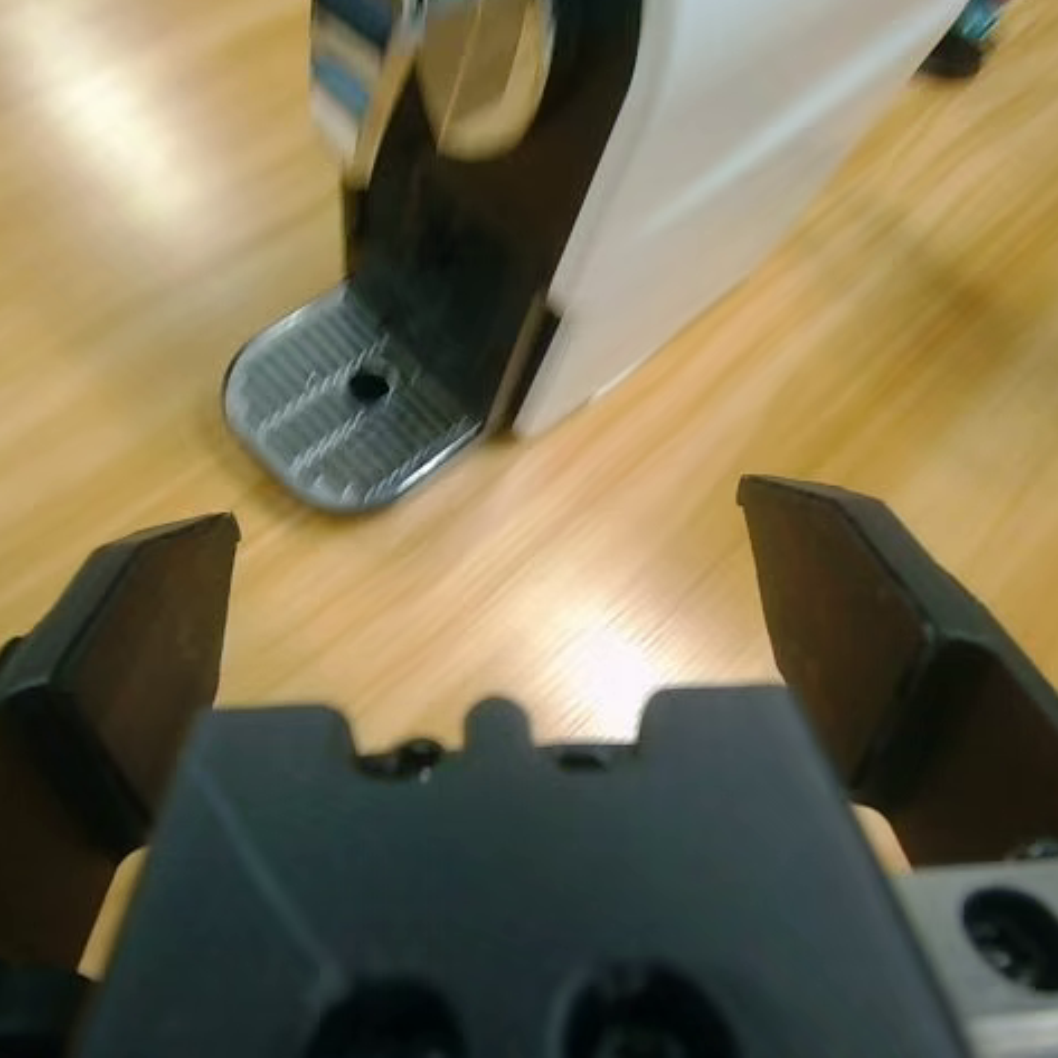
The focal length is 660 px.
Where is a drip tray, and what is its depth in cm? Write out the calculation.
Location: (332, 399)
Edge pixels: (264, 331), (412, 484)
Span in pixels = sqrt((412 - 264)^2 + (484 - 331)^2) = 213 px
Physical span ≈ 8.3 cm
Depth = focal length * physical span / span in pixels = 660 * 8.3 / 213 = 25.7 cm
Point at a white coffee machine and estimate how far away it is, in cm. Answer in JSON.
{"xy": [580, 157], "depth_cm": 14.3}
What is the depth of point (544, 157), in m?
0.149
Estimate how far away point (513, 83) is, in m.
0.133
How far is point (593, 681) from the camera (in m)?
0.270
